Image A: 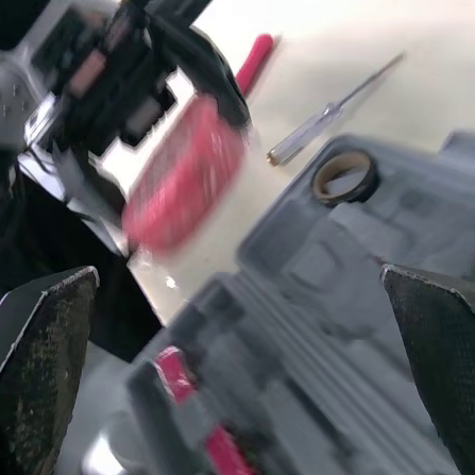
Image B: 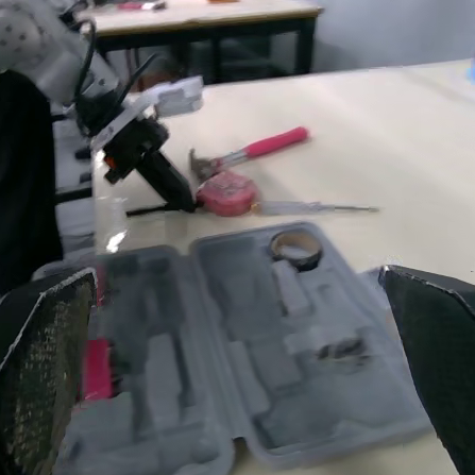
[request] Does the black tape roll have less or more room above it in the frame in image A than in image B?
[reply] less
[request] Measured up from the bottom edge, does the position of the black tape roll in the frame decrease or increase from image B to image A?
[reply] increase
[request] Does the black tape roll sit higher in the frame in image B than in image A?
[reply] no
